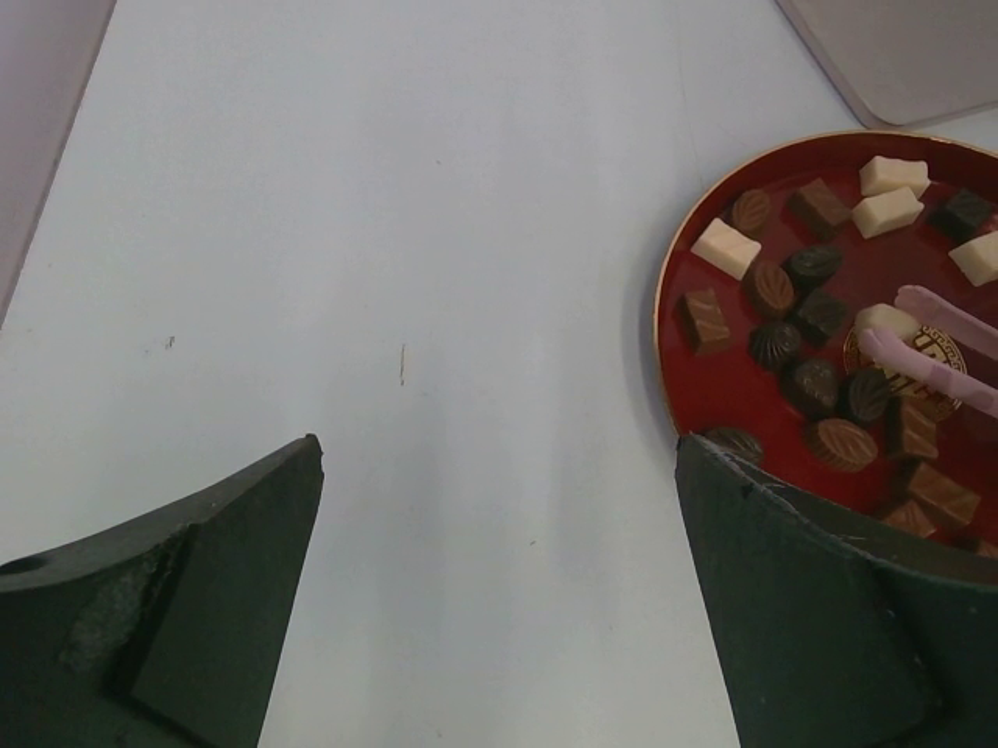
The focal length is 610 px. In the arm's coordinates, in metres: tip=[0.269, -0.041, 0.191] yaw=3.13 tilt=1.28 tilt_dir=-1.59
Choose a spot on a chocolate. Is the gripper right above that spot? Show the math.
Chocolate: pixel (774, 343)
Spot straight below the gripper: (503, 548)
Error right in the image ≈ 0.152 m
Error up in the image ≈ 0.107 m
Image right, in the arm's axes = (cos(yaw), sin(yaw)) = (cos(3.13), sin(3.13)) = (-1.000, 0.012)
Image up, in the arm's axes = (-sin(yaw), cos(yaw)) = (-0.012, -1.000)
Move = error right · image right + error up · image up = 0.152 · (-1.000, 0.012) + 0.107 · (-0.012, -1.000) = (-0.153, -0.105) m
Target = tip + move = (0.269, -0.041) + (-0.153, -0.105) = (0.116, -0.146) m
Distance to move = √((-0.153)² + (-0.105)²) = 0.186 m
Lined up (within 0.02 m)? 0.186 ≥ 0.02, so no
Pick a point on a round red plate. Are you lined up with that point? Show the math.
Round red plate: pixel (711, 390)
Spot straight below the gripper: (503, 548)
Error right in the image ≈ 0.118 m
Error up in the image ≈ 0.084 m
Image right, in the arm's axes = (cos(yaw), sin(yaw)) = (cos(3.13), sin(3.13)) = (-1.000, 0.012)
Image up, in the arm's axes = (-sin(yaw), cos(yaw)) = (-0.012, -1.000)
Move = error right · image right + error up · image up = 0.118 · (-1.000, 0.012) + 0.084 · (-0.012, -1.000) = (-0.119, -0.083) m
Target = tip + move = (0.269, -0.041) + (-0.119, -0.083) = (0.150, -0.124) m
Distance to move = √((-0.119)² + (-0.083)²) = 0.145 m
Lined up (within 0.02 m)? 0.145 ≥ 0.02, so no
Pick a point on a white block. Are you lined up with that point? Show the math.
White block: pixel (725, 248)
Spot straight below the gripper: (503, 548)
Error right in the image ≈ 0.134 m
Error up in the image ≈ 0.170 m
Image right, in the arm's axes = (cos(yaw), sin(yaw)) = (cos(3.13), sin(3.13)) = (-1.000, 0.012)
Image up, in the arm's axes = (-sin(yaw), cos(yaw)) = (-0.012, -1.000)
Move = error right · image right + error up · image up = 0.134 · (-1.000, 0.012) + 0.170 · (-0.012, -1.000) = (-0.136, -0.168) m
Target = tip + move = (0.269, -0.041) + (-0.136, -0.168) = (0.133, -0.209) m
Distance to move = √((-0.136)² + (-0.168)²) = 0.216 m
Lined up (within 0.02 m)? 0.216 ≥ 0.02, so no
